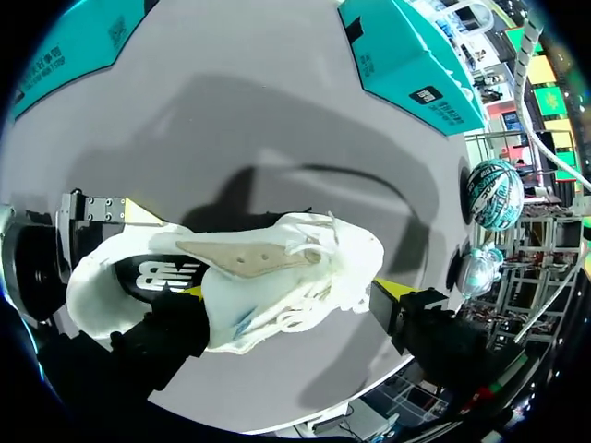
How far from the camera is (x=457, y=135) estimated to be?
1.573ft

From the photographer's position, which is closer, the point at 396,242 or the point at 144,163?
the point at 144,163

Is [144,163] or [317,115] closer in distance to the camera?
[144,163]

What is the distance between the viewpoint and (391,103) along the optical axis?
30.6cm

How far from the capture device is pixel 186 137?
16.9 centimetres

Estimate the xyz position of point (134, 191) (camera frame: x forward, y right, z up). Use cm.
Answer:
(14.6, -16.8, 2.2)

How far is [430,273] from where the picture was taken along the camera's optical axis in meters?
0.36

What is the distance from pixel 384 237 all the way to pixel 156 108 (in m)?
0.35

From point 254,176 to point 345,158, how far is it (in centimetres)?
12.6

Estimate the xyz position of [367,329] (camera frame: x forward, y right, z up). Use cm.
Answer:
(27.4, 11.5, -19.6)

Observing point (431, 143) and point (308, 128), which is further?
point (431, 143)

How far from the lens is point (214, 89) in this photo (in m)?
0.18

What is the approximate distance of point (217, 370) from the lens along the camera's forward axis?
17.3cm

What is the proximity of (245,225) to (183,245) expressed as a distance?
10.6 cm

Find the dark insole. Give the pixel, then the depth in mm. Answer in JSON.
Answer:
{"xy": [171, 275], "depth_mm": 128}

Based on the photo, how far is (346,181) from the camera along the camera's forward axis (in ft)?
0.83

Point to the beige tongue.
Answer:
[245,261]

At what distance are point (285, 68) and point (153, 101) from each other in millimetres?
176

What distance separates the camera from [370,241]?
191 mm
